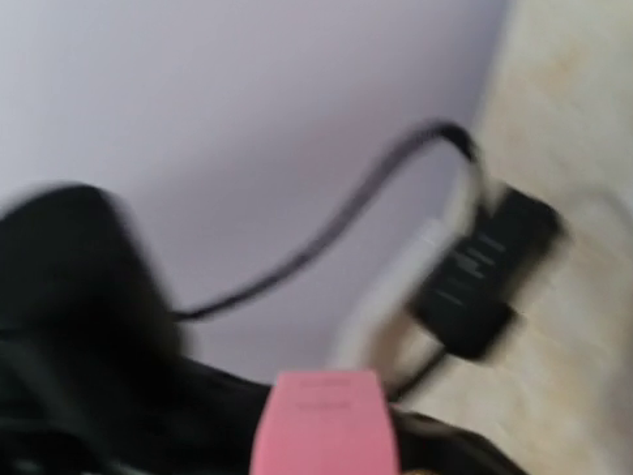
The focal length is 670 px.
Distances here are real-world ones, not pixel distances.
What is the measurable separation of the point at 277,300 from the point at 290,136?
14.0 centimetres

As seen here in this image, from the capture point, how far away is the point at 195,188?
50.7cm

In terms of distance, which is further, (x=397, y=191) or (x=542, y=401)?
(x=397, y=191)

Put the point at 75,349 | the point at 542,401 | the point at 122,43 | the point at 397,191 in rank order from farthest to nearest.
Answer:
the point at 397,191 > the point at 122,43 > the point at 542,401 > the point at 75,349

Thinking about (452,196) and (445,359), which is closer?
(445,359)

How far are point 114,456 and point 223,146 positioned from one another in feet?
1.06

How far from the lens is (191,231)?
522 mm

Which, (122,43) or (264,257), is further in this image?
(264,257)

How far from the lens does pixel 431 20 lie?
465 millimetres

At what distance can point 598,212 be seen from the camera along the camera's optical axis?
0.980 feet

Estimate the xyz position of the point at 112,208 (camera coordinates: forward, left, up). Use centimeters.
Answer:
(18.6, 5.8, 0.8)

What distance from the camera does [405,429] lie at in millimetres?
176

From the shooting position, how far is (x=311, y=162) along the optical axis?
0.50 meters

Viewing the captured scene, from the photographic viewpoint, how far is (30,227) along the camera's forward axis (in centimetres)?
19.1

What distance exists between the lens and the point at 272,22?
45.7 cm

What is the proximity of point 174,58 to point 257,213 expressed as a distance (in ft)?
0.45

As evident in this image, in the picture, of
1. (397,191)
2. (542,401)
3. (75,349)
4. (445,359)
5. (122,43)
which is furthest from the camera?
(397,191)

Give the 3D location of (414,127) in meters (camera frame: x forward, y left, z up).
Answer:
(0.497, -0.074, 0.083)

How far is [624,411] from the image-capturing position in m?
0.26

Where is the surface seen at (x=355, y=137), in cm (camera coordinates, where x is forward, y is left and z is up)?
(49.7, -3.0, 7.5)

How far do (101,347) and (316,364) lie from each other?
414 millimetres

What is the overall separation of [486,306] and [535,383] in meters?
0.16
